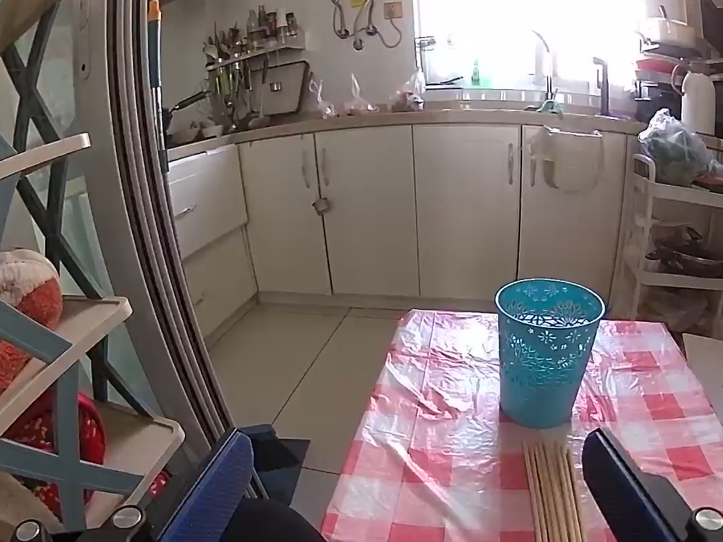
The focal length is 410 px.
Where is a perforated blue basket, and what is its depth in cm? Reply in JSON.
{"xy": [552, 378], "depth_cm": 44.7}
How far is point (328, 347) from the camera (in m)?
1.461
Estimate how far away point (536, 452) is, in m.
0.456
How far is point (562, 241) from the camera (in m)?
1.368
